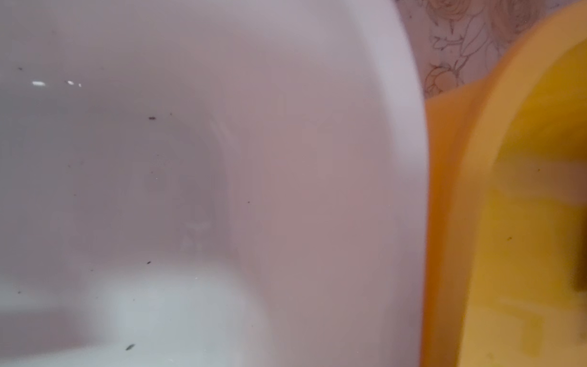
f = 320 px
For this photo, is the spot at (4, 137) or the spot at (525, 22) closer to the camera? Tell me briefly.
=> That's the spot at (4, 137).
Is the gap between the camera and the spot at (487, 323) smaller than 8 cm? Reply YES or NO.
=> NO
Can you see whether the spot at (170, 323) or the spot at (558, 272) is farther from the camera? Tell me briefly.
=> The spot at (558, 272), I'd say.
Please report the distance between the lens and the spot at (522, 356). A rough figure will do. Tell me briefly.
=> The depth is 18 cm.
